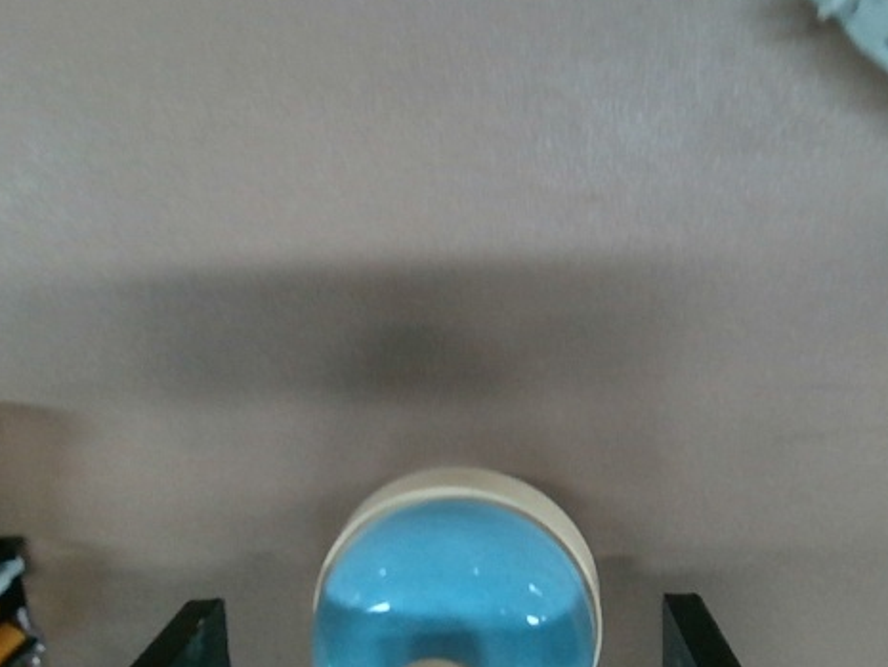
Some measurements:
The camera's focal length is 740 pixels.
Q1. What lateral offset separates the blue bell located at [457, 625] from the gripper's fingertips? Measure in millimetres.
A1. right: 4

